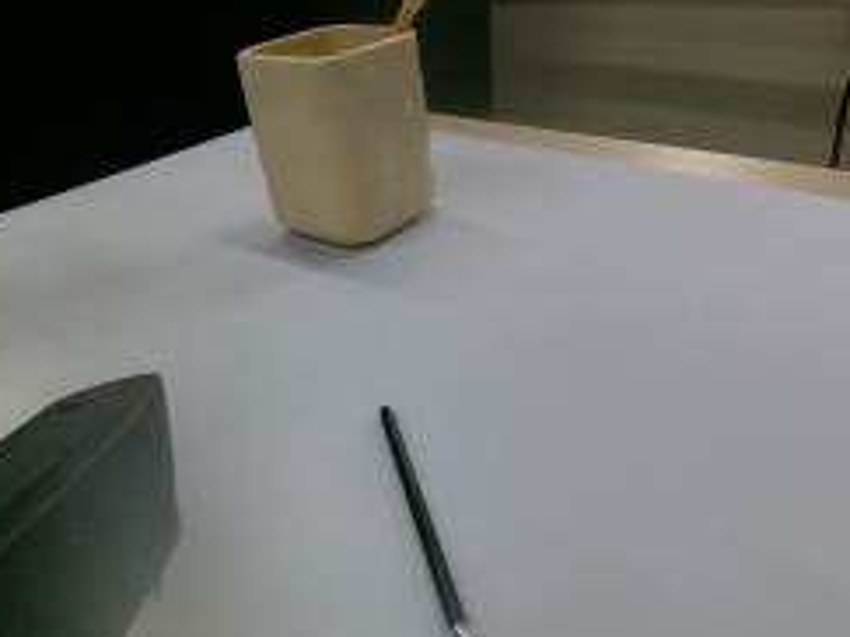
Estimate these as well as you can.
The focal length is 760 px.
> What's the minimum gripper opening that fits around the cream square cup at (330, 78)? Use cm. No need to be exact. Leave out the unit.
10
